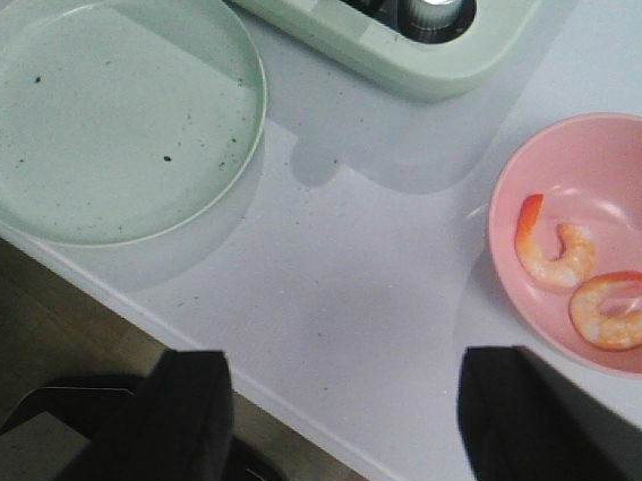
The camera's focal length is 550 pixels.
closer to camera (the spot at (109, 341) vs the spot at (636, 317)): spot at (636, 317)
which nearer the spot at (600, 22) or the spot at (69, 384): spot at (600, 22)
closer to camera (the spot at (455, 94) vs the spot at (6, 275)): spot at (455, 94)
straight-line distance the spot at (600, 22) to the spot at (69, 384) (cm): 107.2
